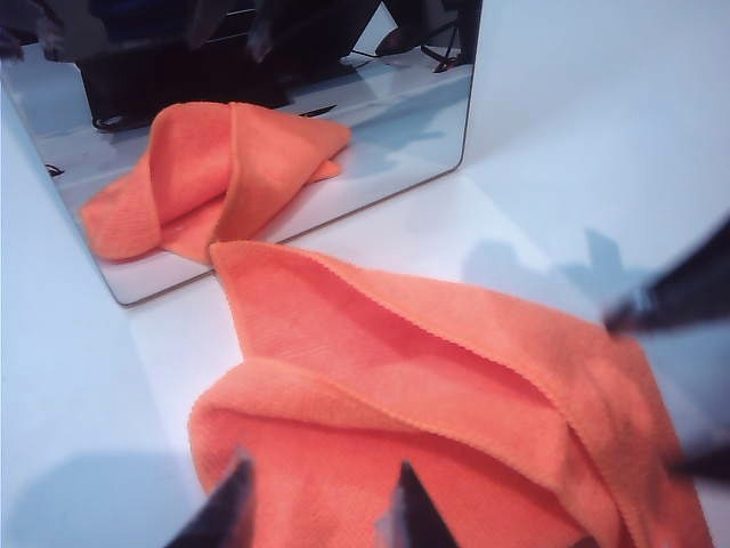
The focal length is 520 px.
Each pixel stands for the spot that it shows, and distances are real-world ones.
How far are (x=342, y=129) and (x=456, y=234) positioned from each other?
0.297ft

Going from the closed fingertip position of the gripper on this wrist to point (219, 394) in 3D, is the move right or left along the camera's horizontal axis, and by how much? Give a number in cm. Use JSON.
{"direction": "left", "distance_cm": 4.9}

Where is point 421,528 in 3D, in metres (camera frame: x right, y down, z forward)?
(0.007, 0.038, 0.079)

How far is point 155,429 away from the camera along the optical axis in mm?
206

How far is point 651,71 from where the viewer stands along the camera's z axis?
387 millimetres

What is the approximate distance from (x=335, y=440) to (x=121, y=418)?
0.283 feet

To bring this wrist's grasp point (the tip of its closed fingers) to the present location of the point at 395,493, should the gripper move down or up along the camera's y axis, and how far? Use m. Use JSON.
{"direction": "down", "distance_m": 0.041}

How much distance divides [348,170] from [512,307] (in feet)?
0.39

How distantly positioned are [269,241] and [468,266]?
4.06 inches

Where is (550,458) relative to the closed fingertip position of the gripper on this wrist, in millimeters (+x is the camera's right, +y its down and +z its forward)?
(72, 27, 90)

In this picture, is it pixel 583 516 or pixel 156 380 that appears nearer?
pixel 583 516

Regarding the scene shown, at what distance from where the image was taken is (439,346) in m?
0.22

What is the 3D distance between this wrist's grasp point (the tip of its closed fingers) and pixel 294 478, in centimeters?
10.4

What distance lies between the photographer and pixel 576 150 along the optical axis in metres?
0.33

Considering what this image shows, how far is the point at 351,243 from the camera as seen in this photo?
26.6cm

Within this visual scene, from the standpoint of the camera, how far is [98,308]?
0.23 meters

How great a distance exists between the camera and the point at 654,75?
0.38m

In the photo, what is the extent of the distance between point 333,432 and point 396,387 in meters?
0.03

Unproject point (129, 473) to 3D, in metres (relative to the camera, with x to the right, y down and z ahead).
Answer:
(-0.093, 0.075, 0.197)

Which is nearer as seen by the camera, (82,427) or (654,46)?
(82,427)

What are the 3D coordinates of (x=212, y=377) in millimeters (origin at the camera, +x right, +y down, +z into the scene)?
(-69, 43, 220)

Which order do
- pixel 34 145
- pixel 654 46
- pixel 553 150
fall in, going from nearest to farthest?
pixel 34 145 → pixel 553 150 → pixel 654 46

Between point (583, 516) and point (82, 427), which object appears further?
point (82, 427)

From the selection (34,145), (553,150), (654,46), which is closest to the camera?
(34,145)

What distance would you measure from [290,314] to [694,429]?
7.73 inches

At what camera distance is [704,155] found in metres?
0.35

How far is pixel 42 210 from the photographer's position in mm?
242
